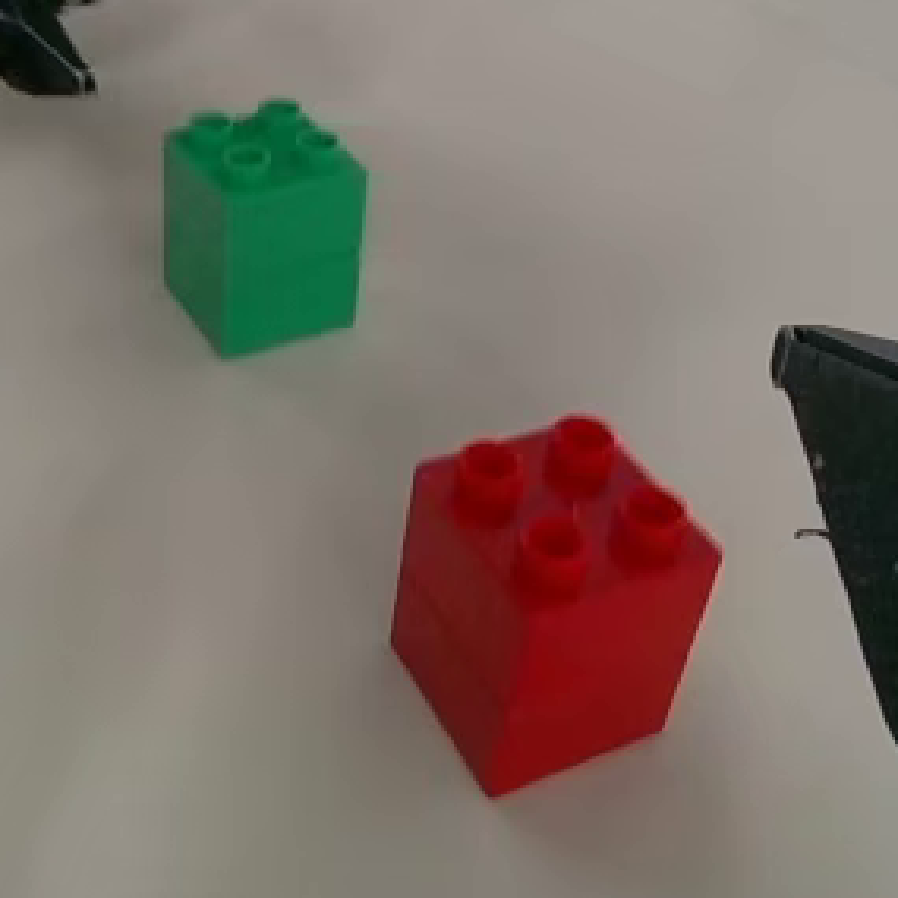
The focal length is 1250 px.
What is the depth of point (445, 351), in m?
0.276
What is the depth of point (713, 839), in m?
0.182
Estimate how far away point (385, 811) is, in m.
0.182
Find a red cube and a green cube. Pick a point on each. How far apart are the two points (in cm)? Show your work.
Red cube: at (556, 578), depth ~ 15.7 cm
Green cube: at (269, 196), depth ~ 24.3 cm
Offset across the image ~ 6.6 cm
Depth offset = 24.3 - 15.7 = 8.6 cm
Total distance = sqrt(offset across the image**2 + depth offset**2) = sqrt(6.6**2 + 8.6**2) = 10.8 cm
